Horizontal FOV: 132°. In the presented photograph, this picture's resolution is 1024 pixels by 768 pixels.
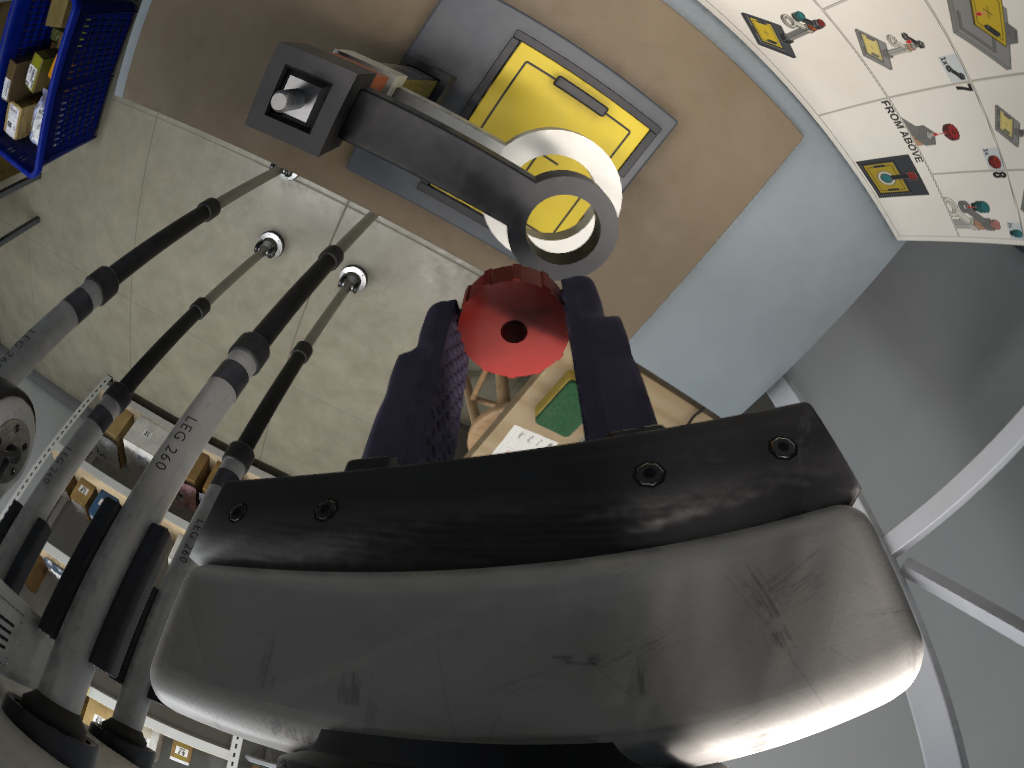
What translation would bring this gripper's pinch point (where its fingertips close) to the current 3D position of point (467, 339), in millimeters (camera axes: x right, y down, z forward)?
(-15, 10, -7)

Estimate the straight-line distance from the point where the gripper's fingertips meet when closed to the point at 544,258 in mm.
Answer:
46

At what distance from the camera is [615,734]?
3.3cm

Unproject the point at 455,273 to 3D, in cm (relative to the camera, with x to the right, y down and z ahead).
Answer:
(-17.7, -34.7, 136.2)

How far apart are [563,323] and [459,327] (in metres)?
0.033

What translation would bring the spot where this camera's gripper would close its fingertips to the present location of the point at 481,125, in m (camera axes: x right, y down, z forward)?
(-0.026, -0.194, 0.181)

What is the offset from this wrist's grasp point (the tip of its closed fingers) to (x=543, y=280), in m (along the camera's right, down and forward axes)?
(0.009, -0.008, -0.016)

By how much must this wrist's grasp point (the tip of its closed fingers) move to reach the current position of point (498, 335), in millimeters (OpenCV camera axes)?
(-5, 8, -8)

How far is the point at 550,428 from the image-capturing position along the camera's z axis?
0.678 metres

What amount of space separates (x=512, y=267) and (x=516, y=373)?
0.119ft

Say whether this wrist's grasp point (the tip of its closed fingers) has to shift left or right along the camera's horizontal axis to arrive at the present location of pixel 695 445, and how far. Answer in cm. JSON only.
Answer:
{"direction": "right", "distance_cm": 2.6}

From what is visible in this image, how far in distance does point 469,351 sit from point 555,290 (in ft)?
0.114

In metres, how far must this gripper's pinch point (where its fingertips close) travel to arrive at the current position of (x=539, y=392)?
0.528

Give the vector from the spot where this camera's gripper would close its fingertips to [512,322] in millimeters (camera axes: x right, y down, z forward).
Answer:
(-1, 3, 5)

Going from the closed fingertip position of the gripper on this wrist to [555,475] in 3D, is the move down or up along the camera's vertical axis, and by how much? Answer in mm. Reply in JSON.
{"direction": "down", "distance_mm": 37}

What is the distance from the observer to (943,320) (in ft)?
1.816

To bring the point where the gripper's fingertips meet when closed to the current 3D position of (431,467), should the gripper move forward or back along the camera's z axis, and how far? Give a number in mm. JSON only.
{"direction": "back", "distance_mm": 82}

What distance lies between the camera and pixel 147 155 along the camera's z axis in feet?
3.371

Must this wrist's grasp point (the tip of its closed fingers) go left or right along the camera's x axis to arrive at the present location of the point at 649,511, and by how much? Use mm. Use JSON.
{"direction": "right", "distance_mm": 17}

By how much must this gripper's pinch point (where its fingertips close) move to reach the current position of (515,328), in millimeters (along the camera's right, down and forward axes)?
(0, 5, 2)
